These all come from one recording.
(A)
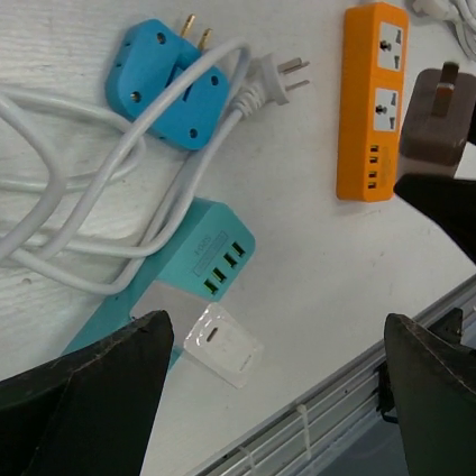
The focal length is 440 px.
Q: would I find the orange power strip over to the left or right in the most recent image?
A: right
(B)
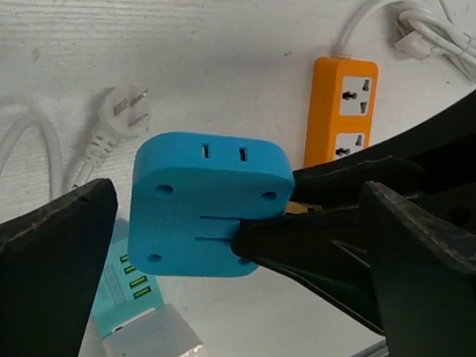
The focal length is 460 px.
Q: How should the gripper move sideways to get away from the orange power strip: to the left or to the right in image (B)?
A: left
